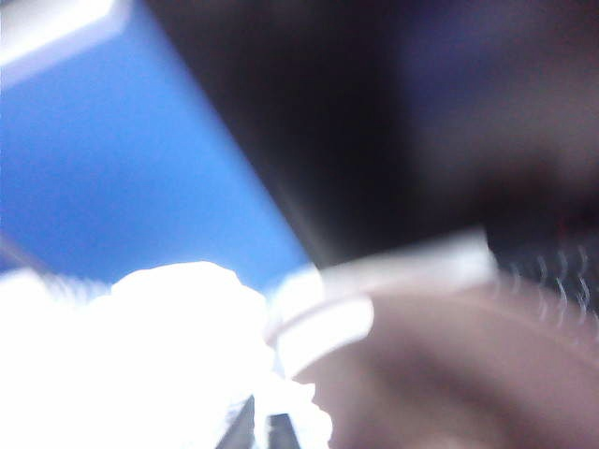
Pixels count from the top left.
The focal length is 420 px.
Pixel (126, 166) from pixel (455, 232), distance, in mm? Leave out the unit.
338

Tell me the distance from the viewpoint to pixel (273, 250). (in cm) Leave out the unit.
56.4

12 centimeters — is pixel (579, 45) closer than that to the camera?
Nope.

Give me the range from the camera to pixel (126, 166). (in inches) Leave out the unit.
17.9

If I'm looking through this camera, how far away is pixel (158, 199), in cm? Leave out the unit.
48.9

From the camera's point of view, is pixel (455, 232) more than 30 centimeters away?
Yep.

